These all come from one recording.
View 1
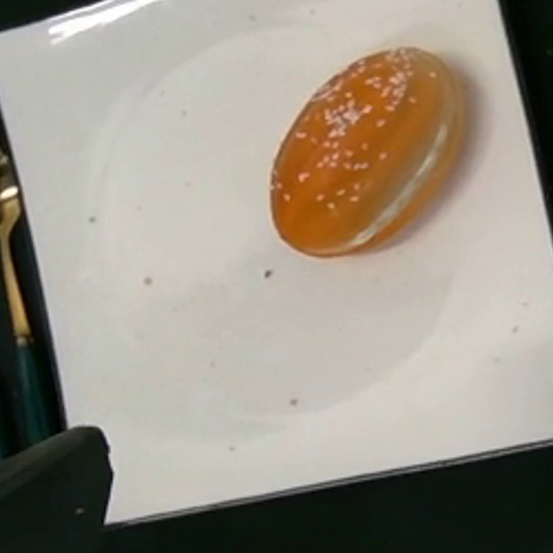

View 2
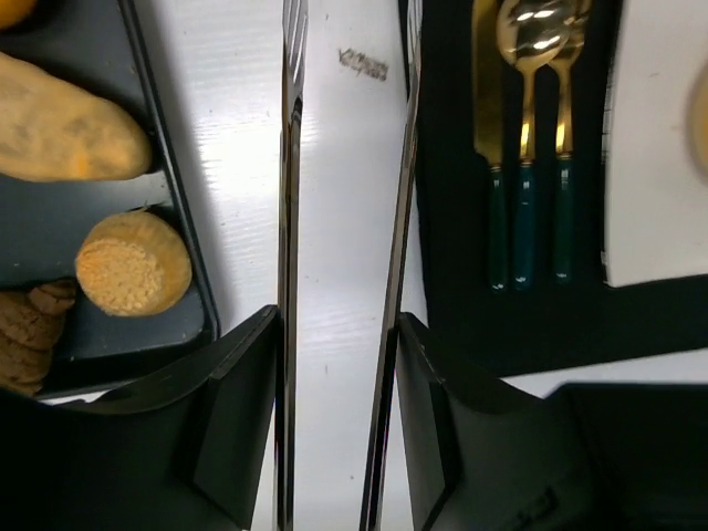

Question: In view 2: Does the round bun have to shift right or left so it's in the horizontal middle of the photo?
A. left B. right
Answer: B

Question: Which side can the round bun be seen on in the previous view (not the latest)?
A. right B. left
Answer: A

